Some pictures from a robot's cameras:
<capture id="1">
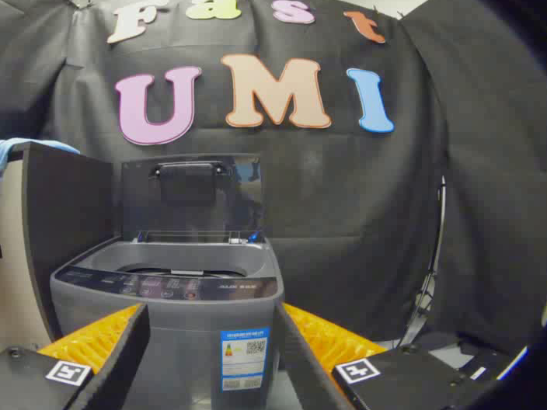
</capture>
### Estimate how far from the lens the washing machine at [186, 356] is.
Roughly 0.269 m

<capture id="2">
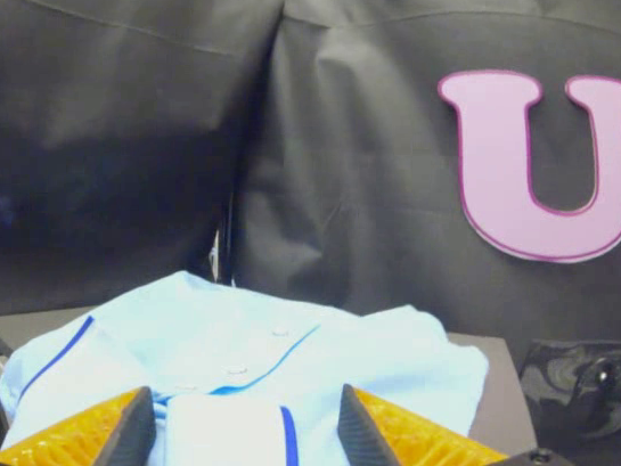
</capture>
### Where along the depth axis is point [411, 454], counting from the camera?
Roughly 0.090 m

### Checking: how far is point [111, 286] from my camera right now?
Roughly 0.387 m

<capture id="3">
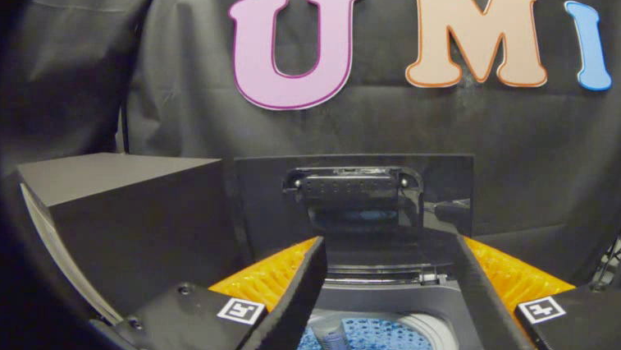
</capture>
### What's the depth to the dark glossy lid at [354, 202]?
Roughly 0.351 m

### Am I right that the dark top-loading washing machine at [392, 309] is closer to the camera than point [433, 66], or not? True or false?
True

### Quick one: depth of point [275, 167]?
Roughly 0.381 m

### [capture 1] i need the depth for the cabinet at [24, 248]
Roughly 0.229 m

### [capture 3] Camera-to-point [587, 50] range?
Roughly 0.304 m

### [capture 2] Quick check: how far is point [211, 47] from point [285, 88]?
Roughly 0.136 m

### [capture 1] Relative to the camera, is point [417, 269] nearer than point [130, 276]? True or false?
False

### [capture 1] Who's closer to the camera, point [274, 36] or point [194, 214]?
Point [194, 214]

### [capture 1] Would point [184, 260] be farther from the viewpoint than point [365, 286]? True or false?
False

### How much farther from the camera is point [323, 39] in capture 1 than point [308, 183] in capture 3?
0.396 m

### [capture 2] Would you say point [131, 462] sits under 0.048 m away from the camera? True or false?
False

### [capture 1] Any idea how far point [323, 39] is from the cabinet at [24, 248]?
Roughly 1.106 m

